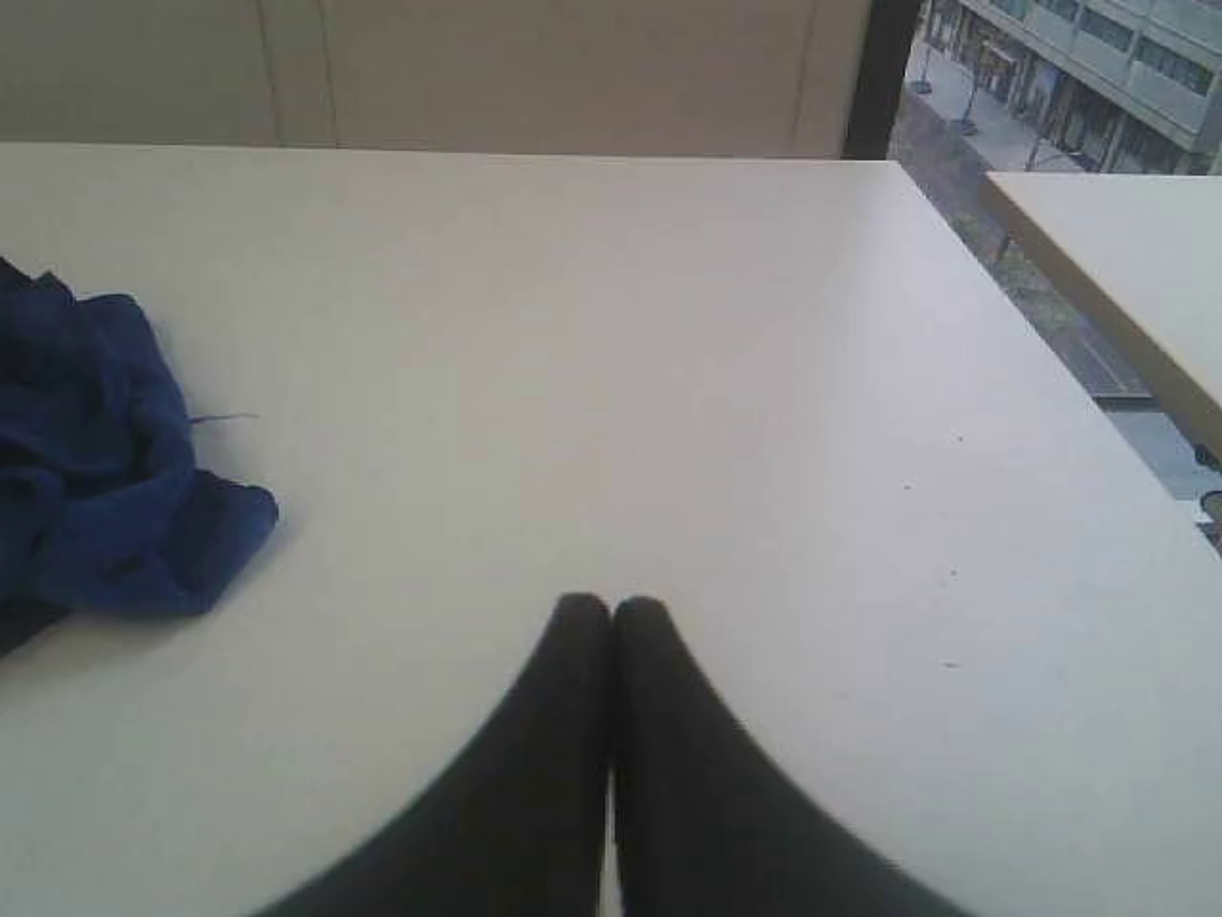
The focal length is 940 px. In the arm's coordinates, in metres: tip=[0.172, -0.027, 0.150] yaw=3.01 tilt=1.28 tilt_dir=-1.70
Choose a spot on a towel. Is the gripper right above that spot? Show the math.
Towel: at (96, 480)
Spot straight below the gripper: below the image
Offset right in the image ≈ -0.193 m
Offset up in the image ≈ 0.201 m
Image right, in the arm's axes = (cos(yaw), sin(yaw)) = (cos(3.01), sin(3.01)) = (-0.991, 0.131)
Image up, in the arm's axes = (-sin(yaw), cos(yaw)) = (-0.131, -0.991)
Move = offset right · image right + offset up · image up = -0.193 · (-0.991, 0.131) + 0.201 · (-0.131, -0.991) = (0.165, -0.224) m
Goal = tip + move = (0.172, -0.027) + (0.165, -0.224) = (0.337, -0.251) m
Length of the move = √(0.165² + (-0.224)²) = 0.278 m
Lined up (within 0.02 m)? 0.278 ≥ 0.02, so no
